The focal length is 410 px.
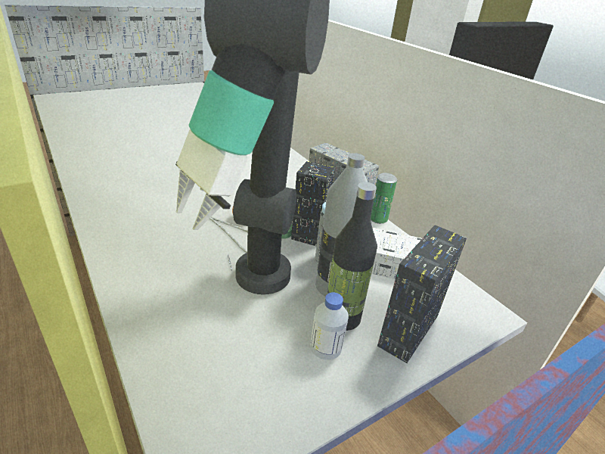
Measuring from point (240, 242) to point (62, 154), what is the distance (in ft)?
2.454

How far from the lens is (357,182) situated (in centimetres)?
75.4

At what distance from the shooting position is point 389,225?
114.5 cm

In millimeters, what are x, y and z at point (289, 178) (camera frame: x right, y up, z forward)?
(-42, 157, 1332)

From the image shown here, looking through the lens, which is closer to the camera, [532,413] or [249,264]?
[532,413]

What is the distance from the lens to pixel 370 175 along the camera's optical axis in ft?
3.239

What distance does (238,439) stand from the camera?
2.036ft

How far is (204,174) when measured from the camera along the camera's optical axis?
458mm

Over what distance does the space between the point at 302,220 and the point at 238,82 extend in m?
0.617

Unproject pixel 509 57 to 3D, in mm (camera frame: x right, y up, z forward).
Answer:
(856, 703, 1718)

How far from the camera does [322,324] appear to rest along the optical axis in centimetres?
71.0

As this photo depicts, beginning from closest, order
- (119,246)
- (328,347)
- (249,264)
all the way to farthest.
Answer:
1. (328,347)
2. (249,264)
3. (119,246)

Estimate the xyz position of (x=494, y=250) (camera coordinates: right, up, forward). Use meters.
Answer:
(0.546, -0.068, 1.181)

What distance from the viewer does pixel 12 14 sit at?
5.276ft

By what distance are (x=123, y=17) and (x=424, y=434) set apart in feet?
6.756

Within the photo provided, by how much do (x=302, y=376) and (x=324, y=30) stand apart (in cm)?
54.6

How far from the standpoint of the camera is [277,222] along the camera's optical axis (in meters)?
0.779

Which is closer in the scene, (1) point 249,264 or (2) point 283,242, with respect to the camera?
(1) point 249,264

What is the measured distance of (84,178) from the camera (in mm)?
1223

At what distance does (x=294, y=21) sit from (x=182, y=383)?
0.579 meters

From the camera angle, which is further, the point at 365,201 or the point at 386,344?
the point at 386,344

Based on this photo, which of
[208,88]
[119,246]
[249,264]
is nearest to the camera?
[208,88]

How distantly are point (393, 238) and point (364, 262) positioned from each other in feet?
0.932
